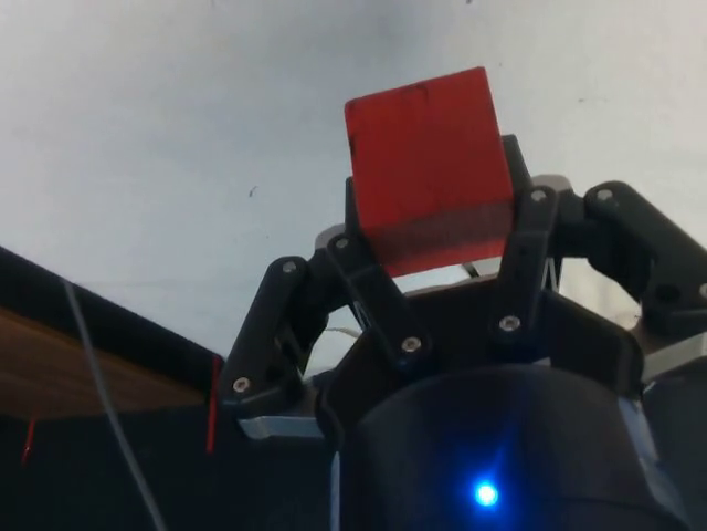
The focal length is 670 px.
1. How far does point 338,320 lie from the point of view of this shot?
That's 70.8 cm.
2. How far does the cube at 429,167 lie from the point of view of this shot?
That's 18.1 cm.
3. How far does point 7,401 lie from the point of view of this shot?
That's 113.9 cm.
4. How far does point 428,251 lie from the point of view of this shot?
That's 19.4 cm.
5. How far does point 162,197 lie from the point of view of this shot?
That's 48.8 cm.
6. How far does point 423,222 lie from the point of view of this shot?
That's 18.0 cm.
